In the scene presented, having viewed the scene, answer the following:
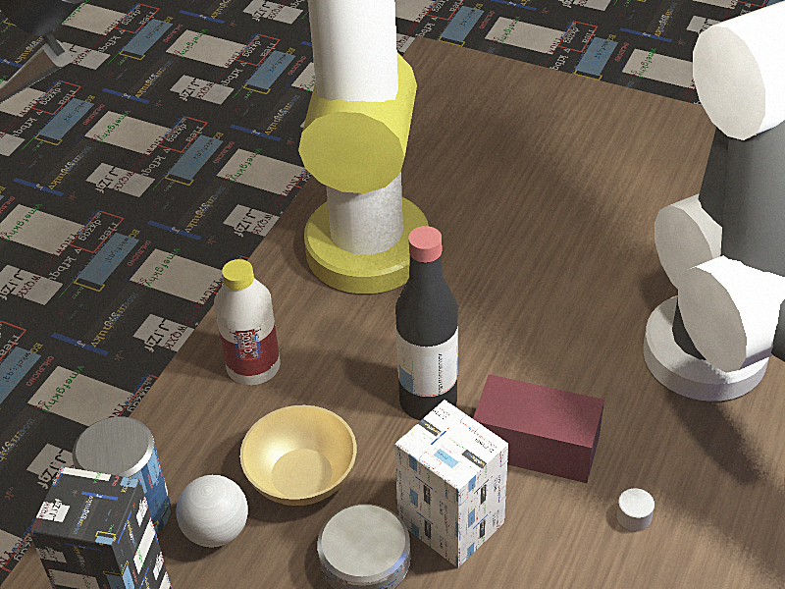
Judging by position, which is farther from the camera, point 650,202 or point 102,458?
point 650,202

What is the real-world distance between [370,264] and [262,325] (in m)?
0.176

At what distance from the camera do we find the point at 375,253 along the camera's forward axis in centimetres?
145.8

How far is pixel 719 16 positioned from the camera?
10.474 feet

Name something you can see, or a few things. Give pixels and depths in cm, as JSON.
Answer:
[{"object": "ball", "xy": [212, 510], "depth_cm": 119.8}, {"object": "bottle", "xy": [426, 330], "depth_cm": 123.7}]

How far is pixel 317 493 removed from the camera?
4.036 ft

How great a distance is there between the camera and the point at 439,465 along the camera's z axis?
1145 millimetres

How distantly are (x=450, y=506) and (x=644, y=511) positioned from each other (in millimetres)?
197

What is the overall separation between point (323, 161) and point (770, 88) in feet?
1.571

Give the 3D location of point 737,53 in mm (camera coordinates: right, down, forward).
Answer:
(277, -194, 1055)

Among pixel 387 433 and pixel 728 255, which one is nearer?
pixel 728 255

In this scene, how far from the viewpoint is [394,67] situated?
4.300 feet

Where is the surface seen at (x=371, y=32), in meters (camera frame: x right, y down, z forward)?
(-0.020, -0.249, 1.250)

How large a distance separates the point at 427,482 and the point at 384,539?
0.262 ft

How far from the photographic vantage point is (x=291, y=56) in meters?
3.135

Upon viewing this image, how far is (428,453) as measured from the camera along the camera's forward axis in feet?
3.789

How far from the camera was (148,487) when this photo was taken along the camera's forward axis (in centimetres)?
120.0

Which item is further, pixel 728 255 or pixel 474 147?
pixel 474 147
